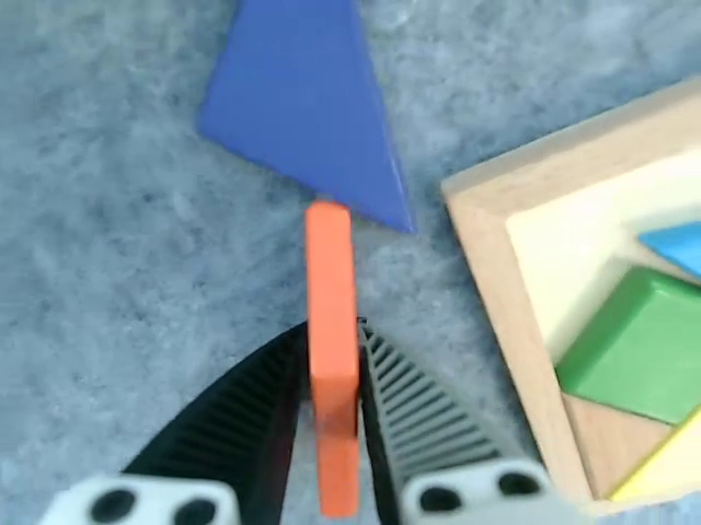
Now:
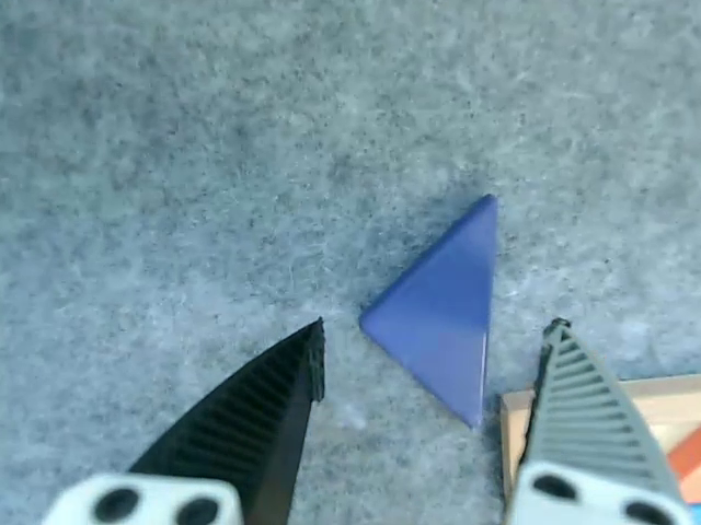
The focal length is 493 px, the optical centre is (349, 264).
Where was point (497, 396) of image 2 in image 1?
[434, 186]
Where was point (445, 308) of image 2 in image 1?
[300, 69]
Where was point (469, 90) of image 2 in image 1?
out of view
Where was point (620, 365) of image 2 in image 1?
[595, 89]
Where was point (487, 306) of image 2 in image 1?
[361, 46]
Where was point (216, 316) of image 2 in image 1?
[32, 180]
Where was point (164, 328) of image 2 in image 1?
out of view
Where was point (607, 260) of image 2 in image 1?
out of view
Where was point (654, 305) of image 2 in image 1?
out of view
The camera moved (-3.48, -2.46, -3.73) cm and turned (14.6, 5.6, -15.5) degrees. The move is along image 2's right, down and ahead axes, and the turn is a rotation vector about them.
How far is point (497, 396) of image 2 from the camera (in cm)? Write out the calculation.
In image 1: (434, 186)
Lens distortion: small
Without the rotation = (434, 186) rotated by (-14.6, -5.6, 15.5) degrees = (386, 330)
Parallax in x = 386 - 497 = -111 px
Pixels from centre = 386 - 349 = 37 px
Depth = (focal length × move right - pixels from centre × move ahead) / parallax = (493 × (-3.48) - 37 × (-3.73)) / (-111) = (-1715.64 - (-138.01)) / (-111) = -1577.63 / (-111) = 14.2 cm
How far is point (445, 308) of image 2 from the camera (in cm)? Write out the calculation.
In image 1: (300, 69)
Lens distortion: small
Without the rotation = (300, 69) rotated by (-14.6, -5.6, 15.5) degrees = (291, 189)
Parallax in x = 291 - 445 = -154 px
Pixels from centre = 291 - 349 = -58 px
Depth = (focal length × move right - pixels from centre × move ahead) / parallax = (493 × (-3.48) - (-58) × (-3.73)) / (-154) = (-1715.64 - 216.34) / (-154) = -1931.98 / (-154) = 12.5 cm
